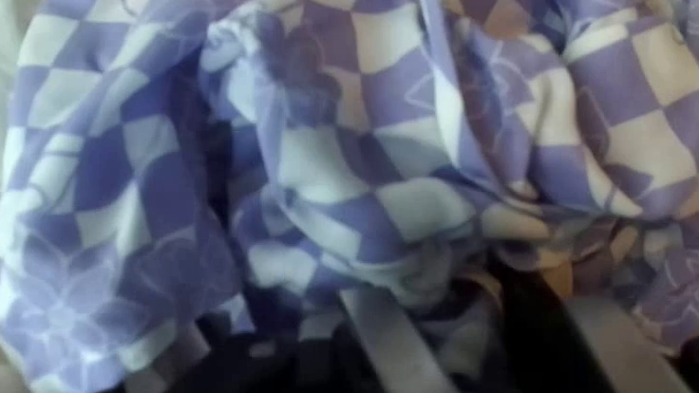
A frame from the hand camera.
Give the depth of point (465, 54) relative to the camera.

About 13.7 cm from the camera.

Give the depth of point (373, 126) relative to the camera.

About 13.3 cm from the camera.

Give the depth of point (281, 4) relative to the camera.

About 13.3 cm from the camera.

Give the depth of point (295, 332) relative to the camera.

About 13.5 cm from the camera.

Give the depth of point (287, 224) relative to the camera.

About 13.1 cm from the camera.

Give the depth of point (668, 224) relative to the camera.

About 14.9 cm from the camera.

